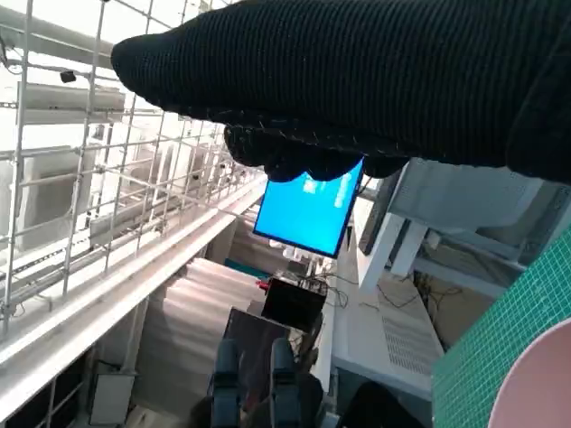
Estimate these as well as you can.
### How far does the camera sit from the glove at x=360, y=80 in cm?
6.2 cm

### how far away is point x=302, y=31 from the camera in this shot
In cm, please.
6.4 cm

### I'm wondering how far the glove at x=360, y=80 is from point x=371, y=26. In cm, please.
0.9 cm

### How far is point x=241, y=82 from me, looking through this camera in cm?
6.9 cm

